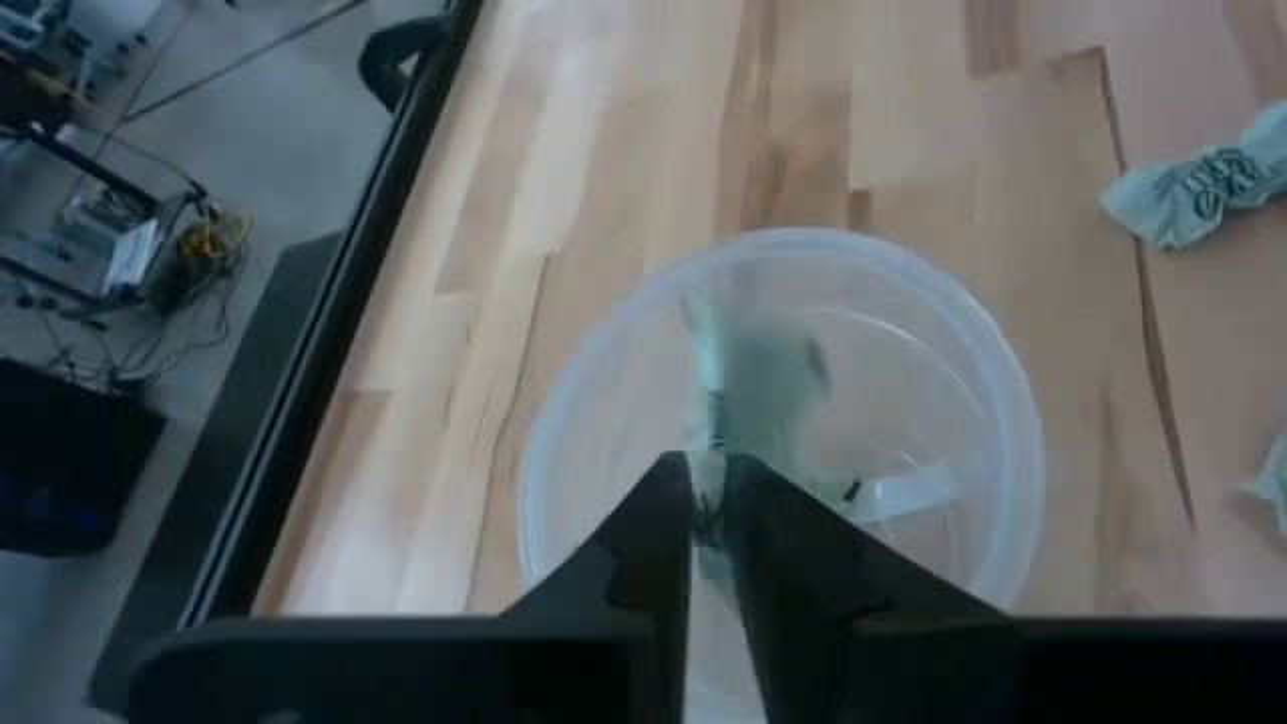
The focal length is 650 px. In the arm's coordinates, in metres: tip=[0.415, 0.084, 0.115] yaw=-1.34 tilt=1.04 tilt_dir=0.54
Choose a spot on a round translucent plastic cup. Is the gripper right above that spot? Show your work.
Round translucent plastic cup: at (887, 298)
Spot straight below the gripper: (849, 621)
Error right in the image ≈ 0.035 m
Error up in the image ≈ 0.043 m
Image right, in the arm's axes = (cos(yaw), sin(yaw)) = (cos(-1.34), sin(-1.34)) = (0.229, -0.973)
Image up, in the arm's axes = (-sin(yaw), cos(yaw)) = (0.973, 0.229)
Move = error right · image right + error up · image up = 0.035 · (0.229, -0.973) + 0.043 · (0.973, 0.229) = (0.050, -0.024) m
Goal = tip + move = (0.415, 0.084) + (0.050, -0.024) = (0.465, 0.060) m
Distance to move = √(0.050² + (-0.024)²) = 0.055 m
Lined up (within 0.02 m)? 0.055 ≥ 0.02, so no
